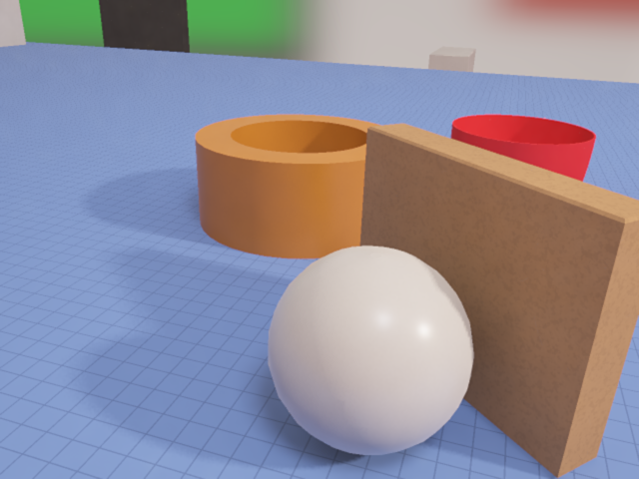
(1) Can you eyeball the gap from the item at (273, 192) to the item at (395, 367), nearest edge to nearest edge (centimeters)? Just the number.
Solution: 9
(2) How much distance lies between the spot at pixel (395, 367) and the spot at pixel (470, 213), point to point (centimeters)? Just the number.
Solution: 6
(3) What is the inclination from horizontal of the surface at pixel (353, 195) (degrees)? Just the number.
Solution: 90
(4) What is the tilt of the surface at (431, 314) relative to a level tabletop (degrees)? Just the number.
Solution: 48
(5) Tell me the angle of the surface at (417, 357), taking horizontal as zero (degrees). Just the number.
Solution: 63
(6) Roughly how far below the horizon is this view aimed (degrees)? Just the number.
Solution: 24
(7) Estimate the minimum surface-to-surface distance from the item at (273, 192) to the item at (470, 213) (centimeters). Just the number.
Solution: 5
